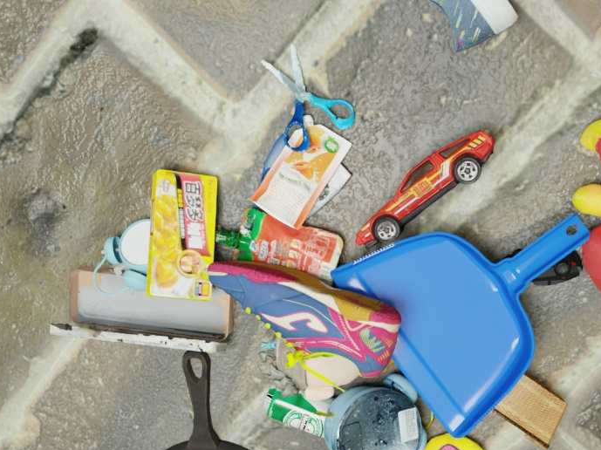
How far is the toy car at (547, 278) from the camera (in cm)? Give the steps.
Opposite edges: (506, 258), (582, 261)
Physical size across the view ≈ 8.9 cm
Size in pixels = √((582 - 506)² + (261 - 258)²) = 76 px
Focal length ≈ 800 px
Depth = focal length · physical size / size in pixels = 800 · 8.9 / 76 = 93.7 cm
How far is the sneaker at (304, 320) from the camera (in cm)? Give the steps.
Opposite edges: (208, 276), (394, 347)
Physical size across the view ≈ 22.5 cm
Size in pixels = √((394 - 208)² + (347 - 276)²) = 199 px
Depth = focal length · physical size / size in pixels = 800 · 22.5 / 199 = 90.5 cm
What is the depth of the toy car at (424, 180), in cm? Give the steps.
Opposite edges: (354, 240), (493, 137)
Physical size across the view ≈ 19.6 cm
Size in pixels = √((493 - 354)² + (240 - 137)²) = 173 px
Depth = focal length · physical size / size in pixels = 800 · 19.6 / 173 = 90.6 cm
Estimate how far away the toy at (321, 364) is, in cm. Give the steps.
Opposite edges: (264, 340), (378, 376)
Physical size across the view ≈ 14.8 cm
Size in pixels = √((378 - 264)² + (376 - 340)²) = 120 px
Depth = focal length · physical size / size in pixels = 800 · 14.8 / 120 = 98.7 cm
